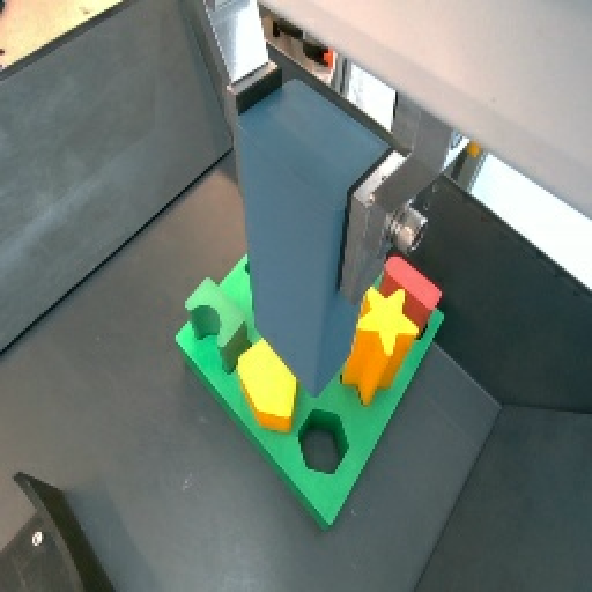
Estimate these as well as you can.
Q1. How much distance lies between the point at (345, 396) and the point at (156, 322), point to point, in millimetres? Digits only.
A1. 262

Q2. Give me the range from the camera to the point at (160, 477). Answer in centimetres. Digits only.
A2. 40.6

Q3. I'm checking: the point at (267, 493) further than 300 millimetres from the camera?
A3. Yes

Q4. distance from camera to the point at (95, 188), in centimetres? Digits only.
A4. 50.6

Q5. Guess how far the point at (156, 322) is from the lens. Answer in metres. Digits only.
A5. 0.483

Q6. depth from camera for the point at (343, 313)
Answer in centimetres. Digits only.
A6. 16.0

